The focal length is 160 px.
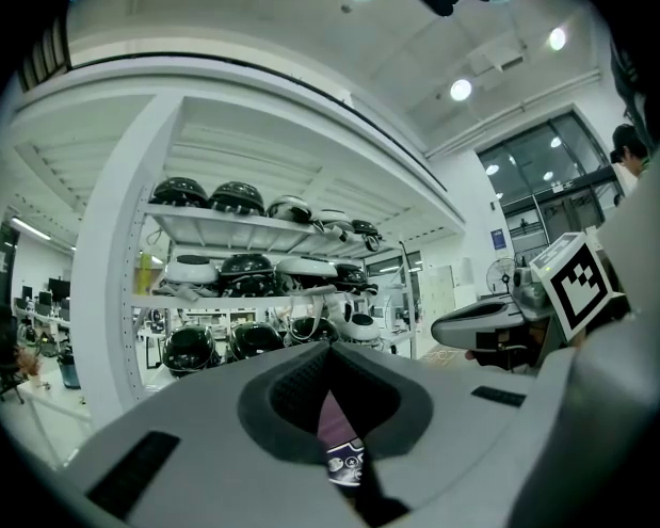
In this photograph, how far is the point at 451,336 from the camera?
135 millimetres

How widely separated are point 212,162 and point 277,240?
1.326 metres

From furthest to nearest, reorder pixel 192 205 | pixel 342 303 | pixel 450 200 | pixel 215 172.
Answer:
pixel 450 200 → pixel 215 172 → pixel 342 303 → pixel 192 205

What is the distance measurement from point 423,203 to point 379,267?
13.648 feet

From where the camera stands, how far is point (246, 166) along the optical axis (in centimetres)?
155.7

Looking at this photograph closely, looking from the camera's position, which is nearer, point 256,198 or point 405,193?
point 256,198

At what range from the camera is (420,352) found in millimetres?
2817

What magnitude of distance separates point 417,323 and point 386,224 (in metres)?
2.836

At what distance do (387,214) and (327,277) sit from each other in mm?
2553

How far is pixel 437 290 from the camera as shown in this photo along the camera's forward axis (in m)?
3.643

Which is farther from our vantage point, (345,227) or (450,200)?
(450,200)

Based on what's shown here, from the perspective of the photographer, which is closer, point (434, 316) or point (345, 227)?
point (345, 227)

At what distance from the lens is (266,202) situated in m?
2.267

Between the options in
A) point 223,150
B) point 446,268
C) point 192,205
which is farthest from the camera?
point 446,268

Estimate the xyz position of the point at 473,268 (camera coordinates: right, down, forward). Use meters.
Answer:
(3.491, 0.109, 3.173)

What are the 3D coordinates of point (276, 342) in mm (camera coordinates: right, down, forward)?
(-307, 459, 856)

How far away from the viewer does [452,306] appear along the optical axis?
3.279 metres

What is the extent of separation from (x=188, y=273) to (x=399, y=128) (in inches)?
191.98

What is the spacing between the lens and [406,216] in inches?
117.49

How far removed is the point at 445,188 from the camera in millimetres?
3637

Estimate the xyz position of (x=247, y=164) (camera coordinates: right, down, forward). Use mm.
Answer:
(-922, -1122, 1531)

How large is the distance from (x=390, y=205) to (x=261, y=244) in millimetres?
2385

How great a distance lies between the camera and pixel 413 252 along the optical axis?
468.0 centimetres
